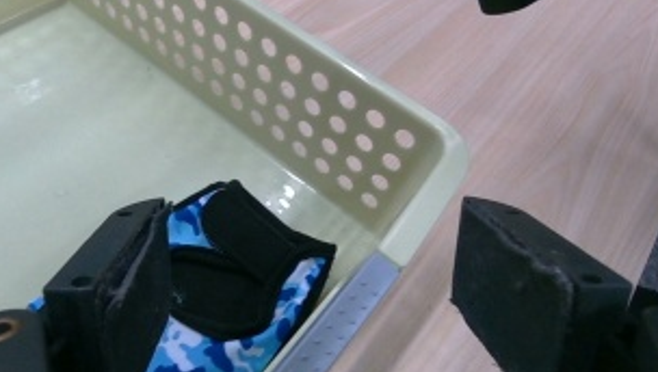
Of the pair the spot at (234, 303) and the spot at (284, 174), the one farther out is the spot at (284, 174).
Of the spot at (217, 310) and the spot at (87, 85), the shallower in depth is the spot at (217, 310).
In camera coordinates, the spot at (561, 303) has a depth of 71 mm.
